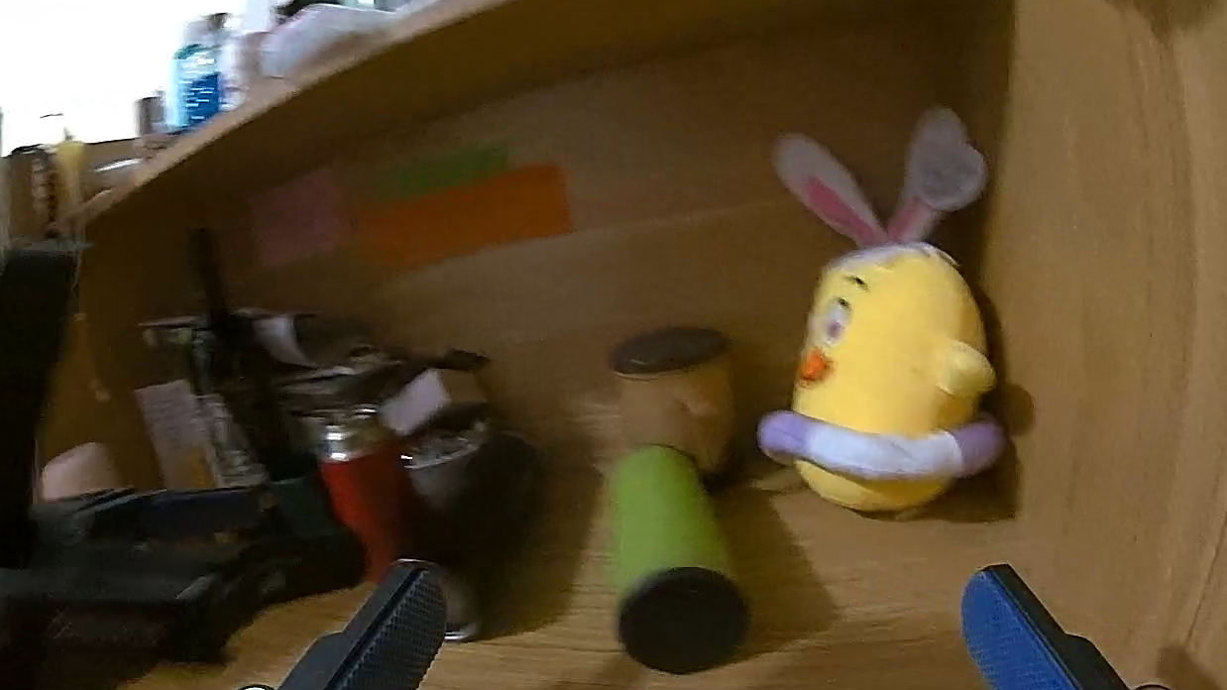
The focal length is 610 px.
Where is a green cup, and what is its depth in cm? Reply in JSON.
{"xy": [683, 612], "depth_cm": 28.3}
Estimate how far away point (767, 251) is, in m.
0.485
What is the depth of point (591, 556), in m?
0.416
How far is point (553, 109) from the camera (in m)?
0.463
